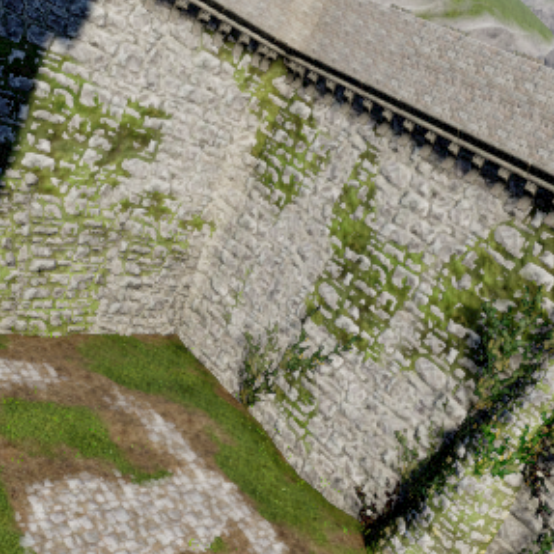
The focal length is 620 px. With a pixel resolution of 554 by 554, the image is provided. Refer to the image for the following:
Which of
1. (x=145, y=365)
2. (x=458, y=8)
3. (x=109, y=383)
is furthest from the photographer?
(x=458, y=8)

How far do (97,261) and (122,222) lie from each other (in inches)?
69.9

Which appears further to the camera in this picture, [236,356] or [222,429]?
[236,356]

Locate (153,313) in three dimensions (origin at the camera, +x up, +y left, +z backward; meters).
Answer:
(-1.71, 5.31, -27.11)

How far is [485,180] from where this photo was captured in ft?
65.0

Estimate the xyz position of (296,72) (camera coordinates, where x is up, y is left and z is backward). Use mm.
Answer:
(7853, -819, -25146)

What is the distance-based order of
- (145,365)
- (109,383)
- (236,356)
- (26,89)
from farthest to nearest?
(236,356)
(145,365)
(109,383)
(26,89)

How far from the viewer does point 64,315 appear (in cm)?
2393

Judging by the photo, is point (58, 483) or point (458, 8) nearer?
point (58, 483)

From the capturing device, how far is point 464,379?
19.5 m

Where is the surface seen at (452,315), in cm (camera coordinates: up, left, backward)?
(-133, -580, -2001)

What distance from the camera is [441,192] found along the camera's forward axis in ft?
68.2

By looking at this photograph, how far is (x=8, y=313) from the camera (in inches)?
884

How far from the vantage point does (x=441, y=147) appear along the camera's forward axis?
20974 millimetres

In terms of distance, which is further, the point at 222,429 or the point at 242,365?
the point at 242,365

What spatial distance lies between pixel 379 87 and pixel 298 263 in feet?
23.1

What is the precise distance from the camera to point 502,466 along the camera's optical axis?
17.5 m

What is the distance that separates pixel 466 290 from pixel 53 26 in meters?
15.0

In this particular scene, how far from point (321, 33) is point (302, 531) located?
59.3 feet

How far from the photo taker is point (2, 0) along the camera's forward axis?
61.3ft

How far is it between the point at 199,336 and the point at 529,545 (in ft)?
52.8

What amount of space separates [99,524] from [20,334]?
9.06 meters

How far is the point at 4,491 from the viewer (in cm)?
1610
